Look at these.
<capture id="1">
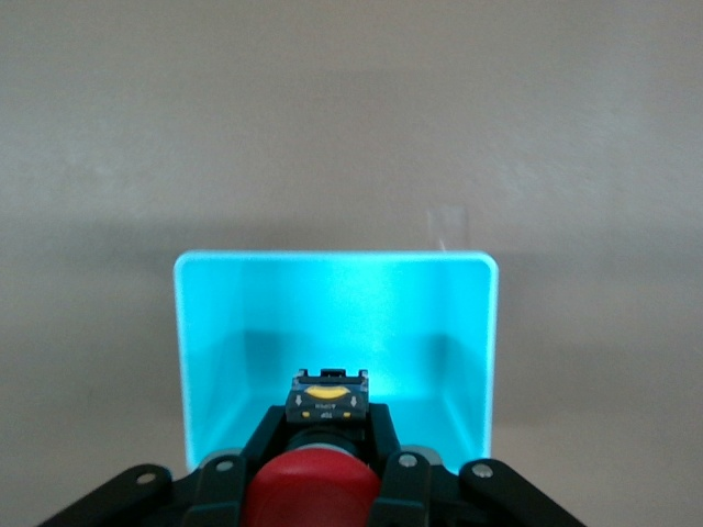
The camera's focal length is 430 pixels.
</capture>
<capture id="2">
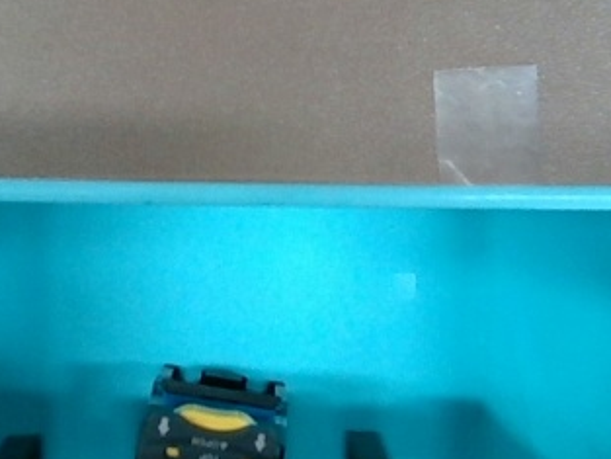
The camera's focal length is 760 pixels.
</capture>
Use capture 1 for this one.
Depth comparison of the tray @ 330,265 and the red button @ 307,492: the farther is the tray.
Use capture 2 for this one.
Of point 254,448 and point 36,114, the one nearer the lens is point 254,448.
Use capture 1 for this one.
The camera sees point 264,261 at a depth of 258 millimetres.
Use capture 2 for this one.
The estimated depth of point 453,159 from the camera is 178 millimetres.
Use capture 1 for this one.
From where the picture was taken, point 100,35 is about 242 millimetres away.
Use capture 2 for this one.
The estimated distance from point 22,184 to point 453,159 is 104 millimetres.
